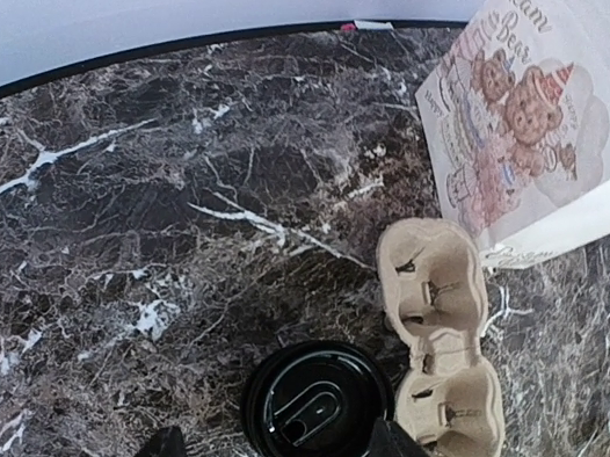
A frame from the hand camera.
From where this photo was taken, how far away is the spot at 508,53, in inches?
11.3 in.
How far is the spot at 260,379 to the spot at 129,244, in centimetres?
14.4 cm.
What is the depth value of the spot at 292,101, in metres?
0.376 m.
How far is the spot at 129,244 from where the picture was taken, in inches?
10.9 in.
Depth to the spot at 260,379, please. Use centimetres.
21.7 cm.
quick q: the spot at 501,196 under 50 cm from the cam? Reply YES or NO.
YES.
